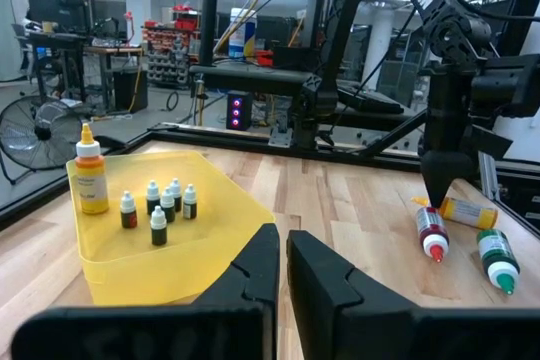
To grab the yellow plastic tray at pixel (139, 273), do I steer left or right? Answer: In this image, the yellow plastic tray sits on the gripper's left.
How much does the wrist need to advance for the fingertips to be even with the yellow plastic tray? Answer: To be level with the yellow plastic tray, the gripper must still advance 16.3 centimetres.
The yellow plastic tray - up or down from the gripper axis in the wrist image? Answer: Aiming the end effector at the yellow plastic tray requires, in the camera image, a move down.
